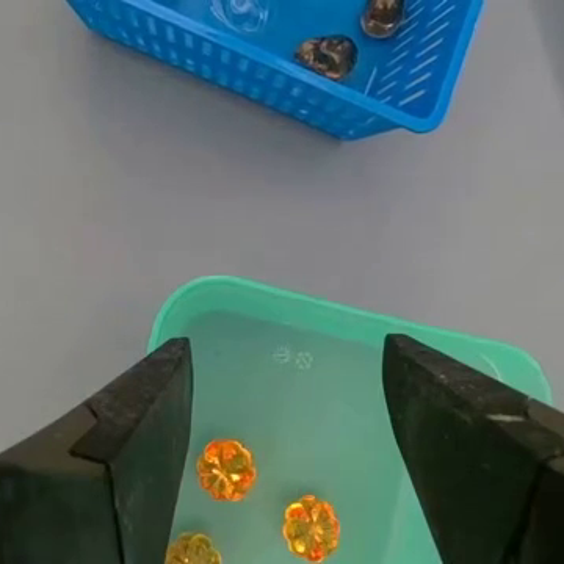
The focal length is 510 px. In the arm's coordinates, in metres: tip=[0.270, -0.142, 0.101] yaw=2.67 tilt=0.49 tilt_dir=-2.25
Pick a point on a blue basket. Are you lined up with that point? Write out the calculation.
Blue basket: pixel (231, 39)
Going straight down, the gripper lands at: (236, 358)
Error right in the image ≈ -0.008 m
Error up in the image ≈ 0.102 m
Image right, in the arm's axes = (cos(yaw), sin(yaw)) = (cos(2.67), sin(2.67)) = (-0.891, 0.454)
Image up, in the arm's axes = (-sin(yaw), cos(yaw)) = (-0.454, -0.891)
Move = error right * image right + error up * image up = -0.008 * (-0.891, 0.454) + 0.102 * (-0.454, -0.891) = (-0.039, -0.095) m
New position = tip + move = (0.270, -0.142) + (-0.039, -0.095) = (0.231, -0.237) m
Length of the move = sqrt((-0.039)^2 + (-0.095)^2) = 0.103 m
Lined up (within 0.02 m)? 0.103 >= 0.02, so no
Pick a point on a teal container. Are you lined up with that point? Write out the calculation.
Teal container: pixel (287, 347)
Going straight down, the gripper lands at: (236, 358)
Error right in the image ≈ 0.021 m
Error up in the image ≈ 0.004 m
Image right, in the arm's axes = (cos(yaw), sin(yaw)) = (cos(2.67), sin(2.67)) = (-0.891, 0.454)
Image up, in the arm's axes = (-sin(yaw), cos(yaw)) = (-0.454, -0.891)
Move = error right * image right + error up * image up = 0.021 * (-0.891, 0.454) + 0.004 * (-0.454, -0.891) = (-0.021, 0.006) m
New position = tip + move = (0.270, -0.142) + (-0.021, 0.006) = (0.249, -0.136) m
Length of the move = sqrt((-0.021)^2 + 0.006^2) = 0.022 m
Lined up (within 0.02 m)? 0.022 >= 0.02, so no
